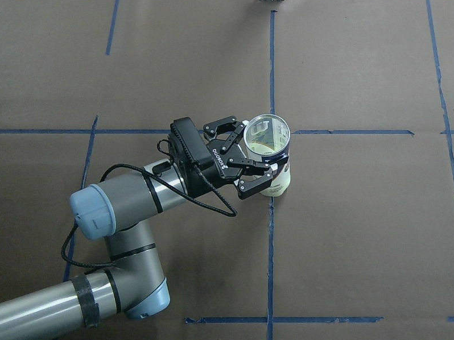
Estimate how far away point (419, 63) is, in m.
0.970
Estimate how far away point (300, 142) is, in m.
0.890
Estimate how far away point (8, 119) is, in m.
0.897
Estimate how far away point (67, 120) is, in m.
0.901
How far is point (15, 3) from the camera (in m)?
1.022
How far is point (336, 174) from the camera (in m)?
0.861
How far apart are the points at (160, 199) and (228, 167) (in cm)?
11.7
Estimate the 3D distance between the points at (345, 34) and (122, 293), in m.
0.772
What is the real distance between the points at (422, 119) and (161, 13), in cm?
70.3
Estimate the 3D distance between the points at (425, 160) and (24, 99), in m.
0.928
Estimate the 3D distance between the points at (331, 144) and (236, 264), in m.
0.335
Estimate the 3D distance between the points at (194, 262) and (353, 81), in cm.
54.7
